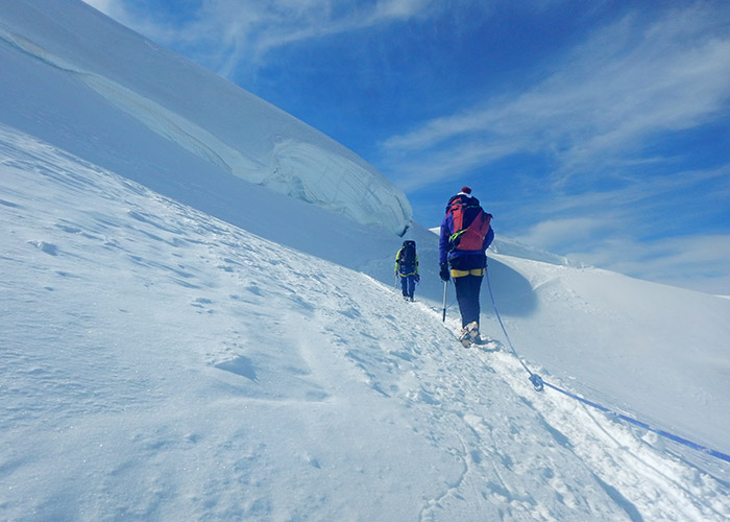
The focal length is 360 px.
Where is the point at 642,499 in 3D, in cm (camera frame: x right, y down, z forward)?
(144, 123, 188)

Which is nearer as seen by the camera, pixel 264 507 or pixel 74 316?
pixel 264 507

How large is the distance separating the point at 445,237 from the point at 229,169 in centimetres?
938

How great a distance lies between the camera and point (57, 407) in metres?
1.04

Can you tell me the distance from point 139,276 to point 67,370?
1.02 meters

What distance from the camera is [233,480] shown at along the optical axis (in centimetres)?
107

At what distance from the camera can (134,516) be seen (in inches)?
34.4

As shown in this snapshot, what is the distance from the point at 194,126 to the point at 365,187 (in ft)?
21.8

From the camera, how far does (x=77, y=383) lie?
1157 millimetres

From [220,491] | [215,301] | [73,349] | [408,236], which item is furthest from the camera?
[408,236]

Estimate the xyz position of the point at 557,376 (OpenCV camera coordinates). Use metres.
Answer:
(1.97, 1.18, 3.73)

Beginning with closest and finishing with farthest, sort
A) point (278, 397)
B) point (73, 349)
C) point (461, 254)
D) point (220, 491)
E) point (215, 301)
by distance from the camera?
point (220, 491) → point (73, 349) → point (278, 397) → point (215, 301) → point (461, 254)

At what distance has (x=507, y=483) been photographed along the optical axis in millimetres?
1625

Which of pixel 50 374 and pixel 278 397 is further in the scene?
pixel 278 397

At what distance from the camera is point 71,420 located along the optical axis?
1.02 m

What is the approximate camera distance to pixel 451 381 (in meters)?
2.60

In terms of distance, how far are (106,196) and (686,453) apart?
16.5ft

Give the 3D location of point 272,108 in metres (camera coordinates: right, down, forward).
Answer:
(-3.71, -6.14, 14.64)

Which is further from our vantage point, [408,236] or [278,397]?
[408,236]

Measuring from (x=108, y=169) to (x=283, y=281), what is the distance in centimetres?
309

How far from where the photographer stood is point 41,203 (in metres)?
2.50

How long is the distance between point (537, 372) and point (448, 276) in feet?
5.61

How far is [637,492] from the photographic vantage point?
6.36 feet
